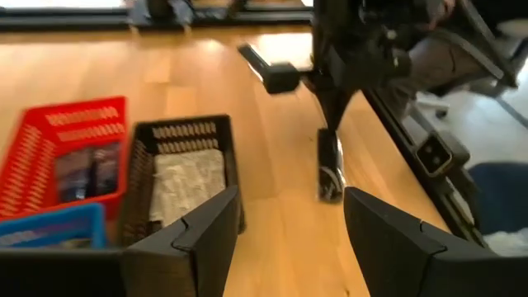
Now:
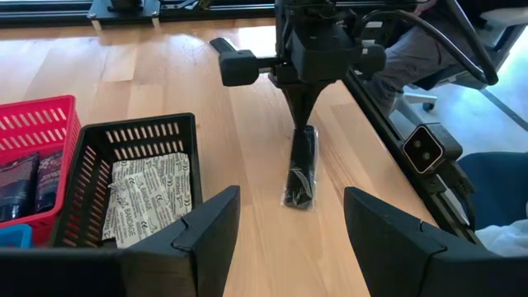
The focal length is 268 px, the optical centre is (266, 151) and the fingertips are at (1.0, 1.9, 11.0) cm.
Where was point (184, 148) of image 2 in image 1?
[219, 146]
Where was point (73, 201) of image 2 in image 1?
[131, 187]
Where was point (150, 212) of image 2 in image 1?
[190, 200]
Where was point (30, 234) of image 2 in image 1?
[103, 211]
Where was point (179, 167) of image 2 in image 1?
[214, 162]
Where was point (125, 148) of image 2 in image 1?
[167, 144]
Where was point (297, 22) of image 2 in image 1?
[334, 39]
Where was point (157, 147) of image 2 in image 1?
[194, 143]
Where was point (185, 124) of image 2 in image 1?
[221, 124]
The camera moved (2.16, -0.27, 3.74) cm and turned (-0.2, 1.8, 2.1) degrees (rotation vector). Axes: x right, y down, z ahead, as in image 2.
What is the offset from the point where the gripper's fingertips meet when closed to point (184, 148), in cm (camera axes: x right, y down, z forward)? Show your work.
Same point in image 1: (219, 146)
Lens distortion: small
Without the rotation = (219, 146) rotated by (0.2, -1.8, -2.1) degrees = (210, 147)
Disparity in x = 210 - 184 = 26 px
Pixels from centre = 210 - 266 = -56 px
Depth = (focal length · move right - pixels from centre · move ahead) / disparity = (268 · 2.16 - (-56) · 3.74) / 26 = (578.88 - (-209.44)) / 26 = 788.32 / 26 = 30.3 cm
Right of the camera = (x - centre x) · depth / focal length = (184 - 266) · 30.3 / 268 = -9.3 cm
Down from the camera = (y - centre y) · depth / focal length = (148 - 151) · 30.3 / 268 = -0.3 cm
Offset = (right, down, depth) - fingertips = (-9.3, -0.3, 30.3) - (1.0, 1.9, 11.0) = (-10.3, -2.2, 19.3) cm
Between the fingers? no
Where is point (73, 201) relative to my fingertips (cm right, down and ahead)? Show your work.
Same point in image 1: (131, 187)
Lens distortion: small
Without the rotation = (131, 187) rotated by (0.2, -1.8, -2.1) degrees = (122, 192)
Disparity in x = 122 - 73 = 49 px
Pixels from centre = 122 - 266 = -144 px
Depth = (focal length · move right - pixels from centre · move ahead) / disparity = (268 · 2.16 - (-144) · 3.74) / 49 = (578.88 - (-538.56)) / 49 = 1117.44 / 49 = 22.8 cm
Right of the camera ≈ -16.7 cm
Down from the camera ≈ 4.4 cm
Offset = (right, down, depth) - fingertips = (-16.7, 4.4, 22.8) - (1.0, 1.9, 11.0) = (-17.7, 2.5, 11.8) cm
Between the fingers? no
